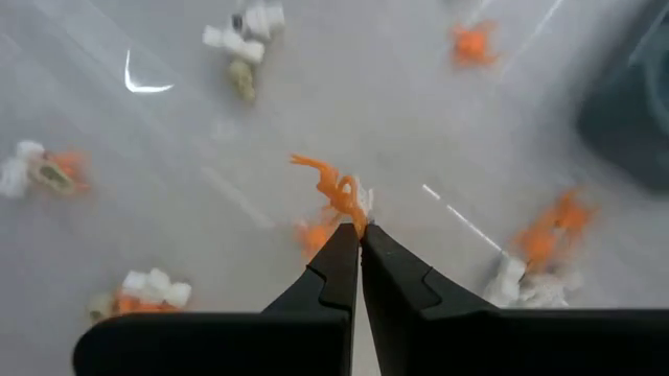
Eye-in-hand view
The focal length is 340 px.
How far is the spot at x=341, y=116 from the spot at x=142, y=26? Use meters.
Best guess: 0.142 m.

How far is the spot at x=250, y=97 from the spot at x=631, y=171? Use meters.
Best guess: 0.229 m.

How far is the spot at x=364, y=203 from the spot at x=595, y=121? Use meters.
Best guess: 0.143 m.

How far back from the lens is the spot at x=415, y=206? Use meters.
That's 0.201 m.

Compute the depth of the spot at x=631, y=171 in camera coordinates. Use meters.
About 0.196 m.

What is the depth value of the spot at x=250, y=97? Use meters.
It's 0.207 m away.

Please report the distance between the lens and the spot at x=595, y=121. Use meters.
The spot at x=595, y=121 sits about 0.196 m away.

